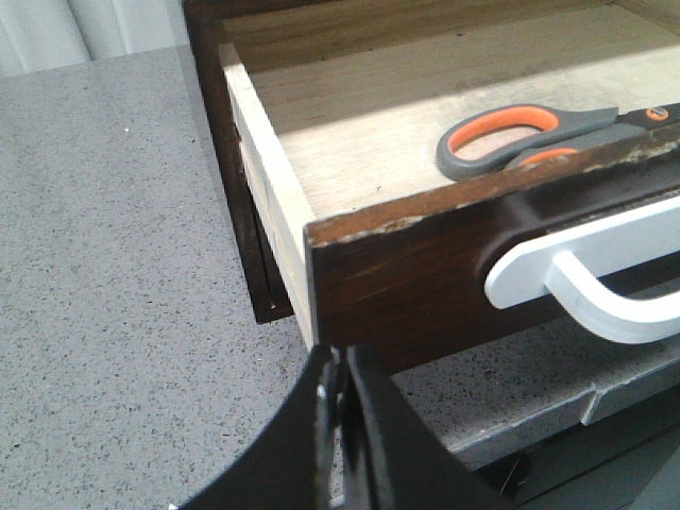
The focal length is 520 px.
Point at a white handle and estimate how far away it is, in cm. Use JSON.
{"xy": [594, 267], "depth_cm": 18.0}
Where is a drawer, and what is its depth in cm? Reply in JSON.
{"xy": [414, 275], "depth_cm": 16.0}
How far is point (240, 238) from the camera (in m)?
0.299
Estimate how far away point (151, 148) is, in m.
0.520
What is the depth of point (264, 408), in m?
0.308
